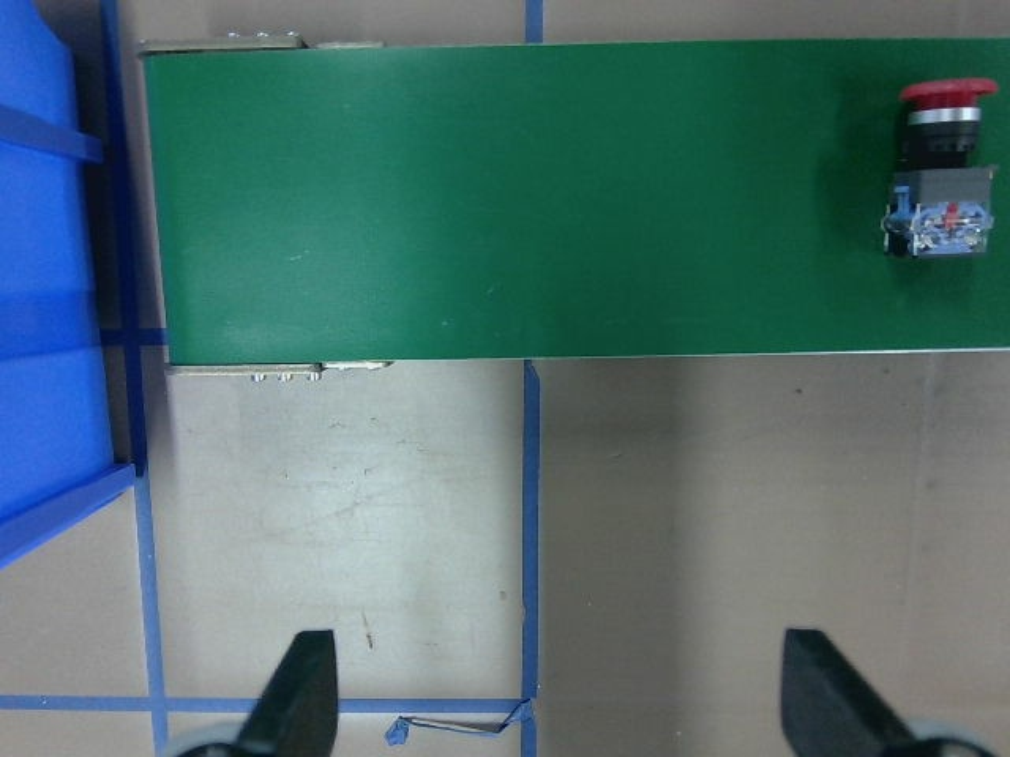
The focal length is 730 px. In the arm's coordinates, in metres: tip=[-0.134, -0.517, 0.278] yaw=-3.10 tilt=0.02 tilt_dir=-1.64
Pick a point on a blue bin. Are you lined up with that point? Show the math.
Blue bin: at (60, 473)
Spot straight below the gripper: (532, 430)
Gap right in the picture ≈ -0.252 m
Gap up in the picture ≈ -0.009 m
Picture right, in the arm's axes = (cos(yaw), sin(yaw)) = (cos(-3.10), sin(-3.10)) = (-0.999, -0.042)
Picture up, in the arm's axes = (-sin(yaw), cos(yaw)) = (0.042, -0.999)
Move = gap right × picture right + gap up × picture up = -0.252 × (-0.999, -0.042) + (-0.009) × (0.042, -0.999) = (0.251, 0.020) m
Goal = tip + move = (-0.134, -0.517) + (0.251, 0.020) = (0.117, -0.497) m
Distance to move = √(0.251² + 0.020²) = 0.252 m
Lined up (within 0.02 m)? 0.252 ≥ 0.02, so no
